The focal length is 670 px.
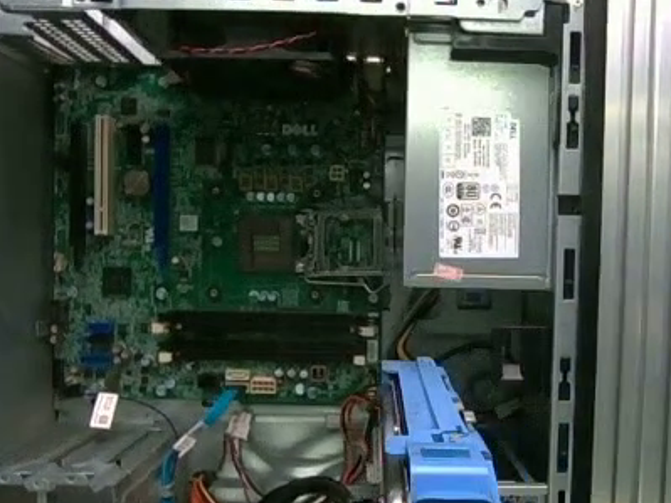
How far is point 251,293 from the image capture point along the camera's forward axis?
49.6 centimetres

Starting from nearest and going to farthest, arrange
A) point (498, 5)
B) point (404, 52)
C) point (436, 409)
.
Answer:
point (436, 409) < point (498, 5) < point (404, 52)

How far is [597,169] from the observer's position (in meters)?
0.332

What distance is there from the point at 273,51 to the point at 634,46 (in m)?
0.302

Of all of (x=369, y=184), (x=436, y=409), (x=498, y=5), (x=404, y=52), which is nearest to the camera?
(x=436, y=409)

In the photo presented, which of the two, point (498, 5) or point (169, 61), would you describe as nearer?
point (498, 5)

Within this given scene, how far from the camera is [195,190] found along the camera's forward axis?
0.500 metres

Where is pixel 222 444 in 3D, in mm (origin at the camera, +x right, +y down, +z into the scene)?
(-85, 147, 504)

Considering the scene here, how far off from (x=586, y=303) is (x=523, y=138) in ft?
0.303

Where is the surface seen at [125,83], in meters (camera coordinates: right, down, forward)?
(-0.152, -0.122, 0.505)

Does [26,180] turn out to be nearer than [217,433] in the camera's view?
Yes

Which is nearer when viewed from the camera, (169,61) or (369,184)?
(169,61)

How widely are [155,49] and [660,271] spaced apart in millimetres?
393

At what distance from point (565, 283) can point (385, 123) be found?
206mm

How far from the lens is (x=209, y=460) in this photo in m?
0.501

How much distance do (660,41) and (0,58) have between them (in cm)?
46.1

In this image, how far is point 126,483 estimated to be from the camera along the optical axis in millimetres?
390

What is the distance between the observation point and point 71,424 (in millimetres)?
504

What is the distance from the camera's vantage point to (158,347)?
49.6 cm

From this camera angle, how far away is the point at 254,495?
50.1cm

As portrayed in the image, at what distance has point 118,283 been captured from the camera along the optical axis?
1.643ft

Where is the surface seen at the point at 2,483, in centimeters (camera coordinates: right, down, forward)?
(-17.8, 12.4, 36.2)

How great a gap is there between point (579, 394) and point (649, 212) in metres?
0.226
